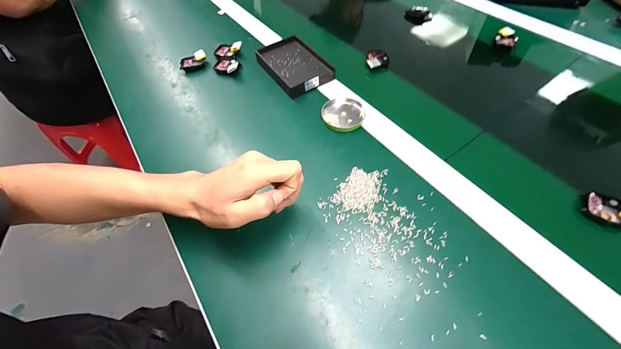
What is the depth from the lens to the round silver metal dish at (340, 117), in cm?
40.9
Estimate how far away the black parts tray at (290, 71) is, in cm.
47.6
